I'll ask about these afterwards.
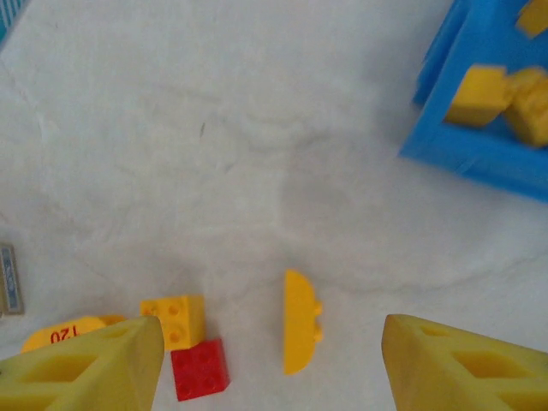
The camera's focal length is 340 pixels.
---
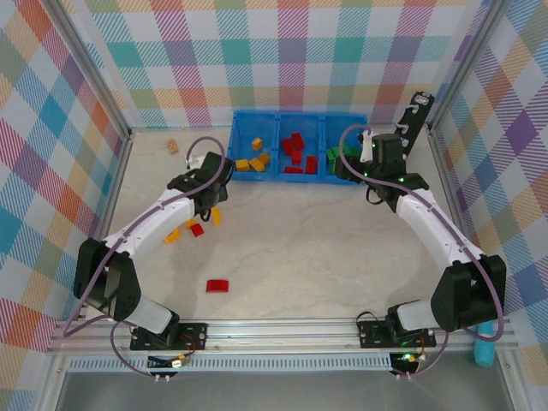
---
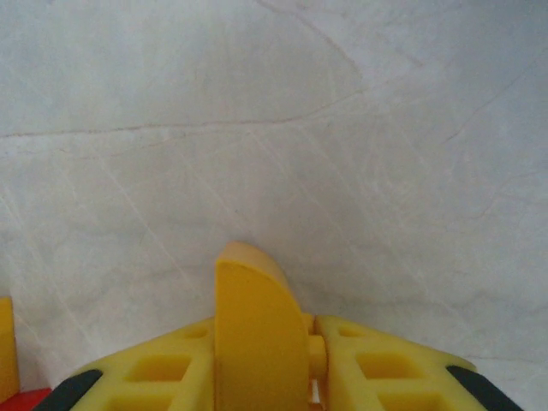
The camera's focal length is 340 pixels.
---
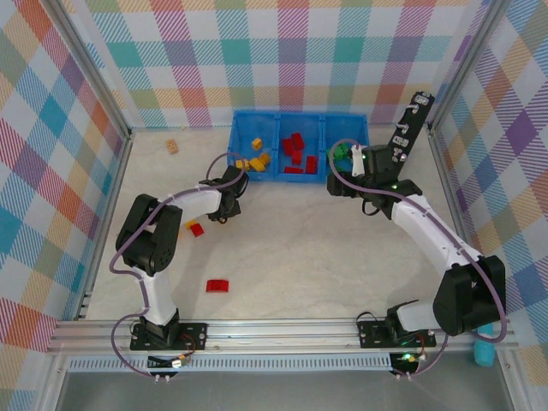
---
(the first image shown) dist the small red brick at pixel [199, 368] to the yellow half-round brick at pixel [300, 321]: 7 centimetres
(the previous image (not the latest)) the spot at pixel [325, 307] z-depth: 10 centimetres
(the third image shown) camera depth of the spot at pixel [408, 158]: 10 centimetres
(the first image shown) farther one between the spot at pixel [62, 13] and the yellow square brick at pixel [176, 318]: the spot at pixel [62, 13]
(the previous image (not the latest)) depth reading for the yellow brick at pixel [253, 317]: 7 centimetres
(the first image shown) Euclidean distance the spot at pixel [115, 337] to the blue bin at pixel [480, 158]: 22 centimetres
